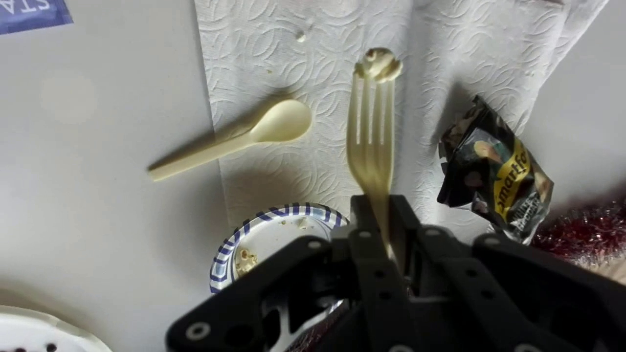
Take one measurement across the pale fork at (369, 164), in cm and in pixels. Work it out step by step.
Physical span ≈ 2.1 cm
Edges: (349, 164), (393, 164)
Span in the image = 393 - 349 = 44 px
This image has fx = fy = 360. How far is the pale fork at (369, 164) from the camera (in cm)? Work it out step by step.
Distance from the camera = focal length * physical span / span in the image = 360 * 2.1 / 44 = 17.2 cm
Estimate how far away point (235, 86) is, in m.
0.29
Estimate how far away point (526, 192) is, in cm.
36.7
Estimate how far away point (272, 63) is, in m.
0.29
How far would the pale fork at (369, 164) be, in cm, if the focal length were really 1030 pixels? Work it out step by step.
Distance from the camera = focal length * physical span / span in the image = 1030 * 2.1 / 44 = 49.2 cm
